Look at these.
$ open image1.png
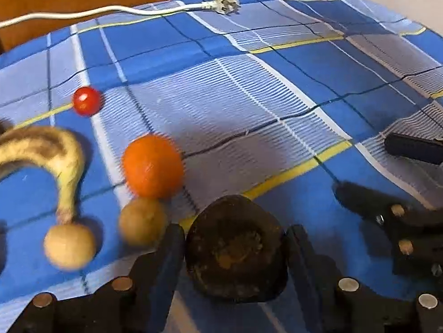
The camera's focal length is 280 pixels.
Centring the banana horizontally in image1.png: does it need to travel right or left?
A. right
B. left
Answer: A.
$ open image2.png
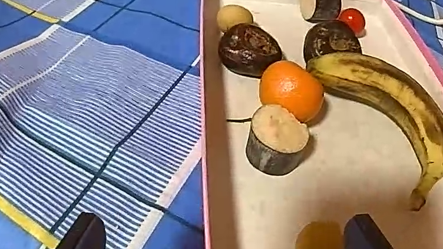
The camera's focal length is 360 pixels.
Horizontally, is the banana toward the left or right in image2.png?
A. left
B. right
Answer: B.
